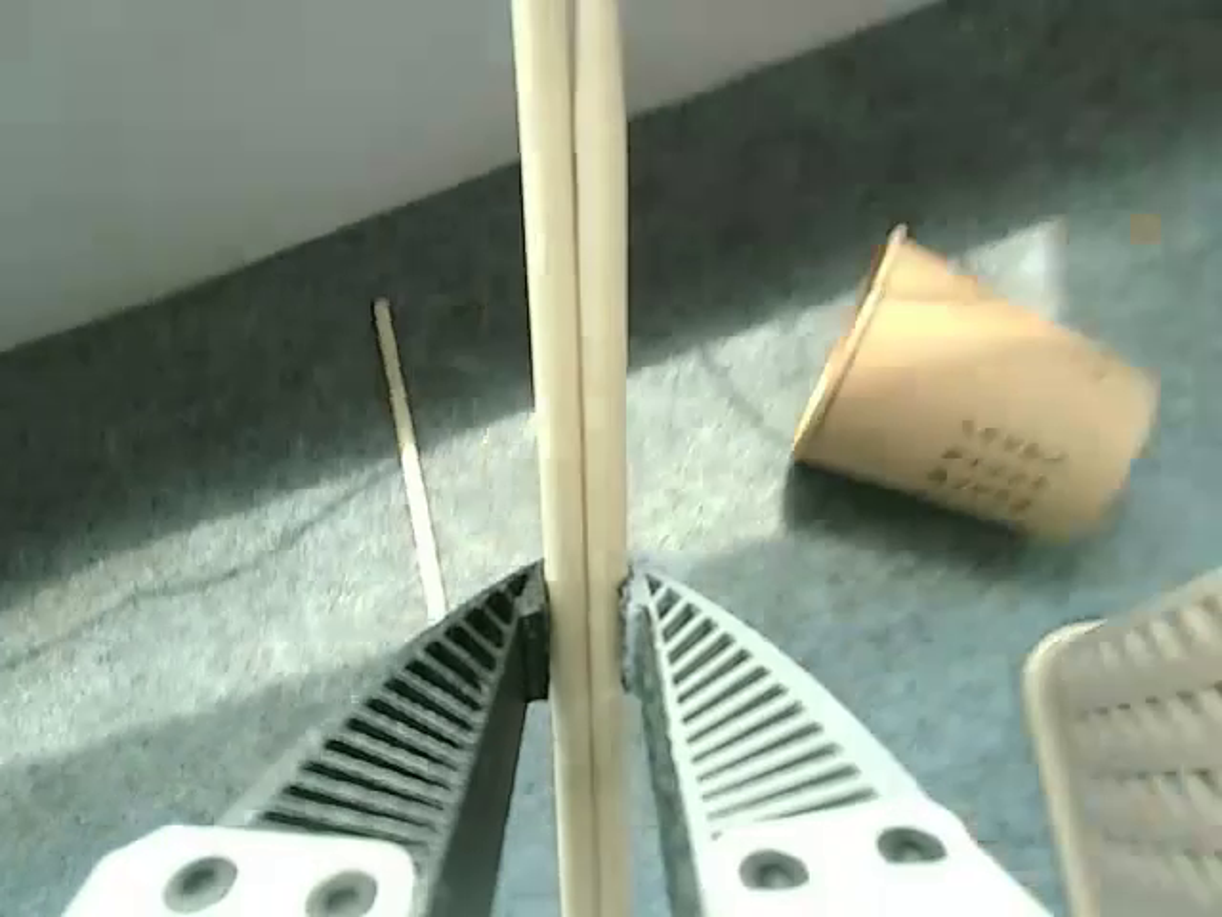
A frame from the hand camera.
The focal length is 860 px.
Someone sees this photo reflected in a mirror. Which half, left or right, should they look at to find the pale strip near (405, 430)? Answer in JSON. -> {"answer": "right"}
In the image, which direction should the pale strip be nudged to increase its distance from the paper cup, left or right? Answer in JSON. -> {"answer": "left"}
